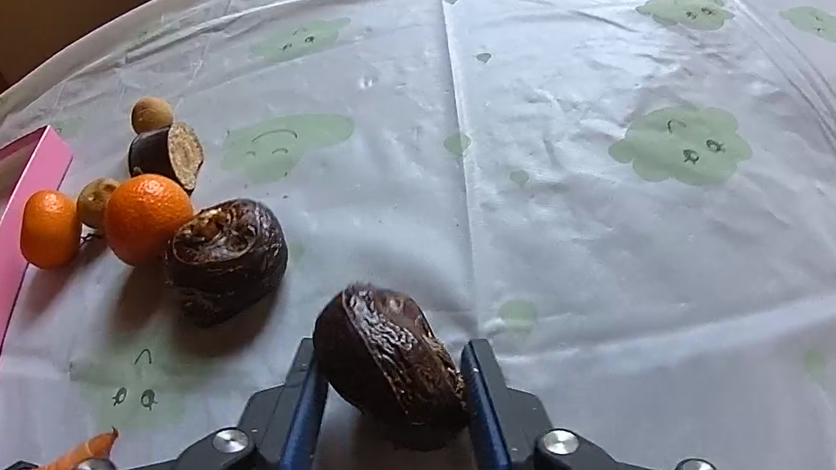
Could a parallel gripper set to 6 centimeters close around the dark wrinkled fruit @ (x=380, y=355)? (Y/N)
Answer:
Y.
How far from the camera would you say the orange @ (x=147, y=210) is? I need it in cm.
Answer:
Close to 16.2 centimeters.
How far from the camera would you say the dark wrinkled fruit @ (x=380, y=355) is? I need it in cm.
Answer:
Maybe 10.1 centimeters.
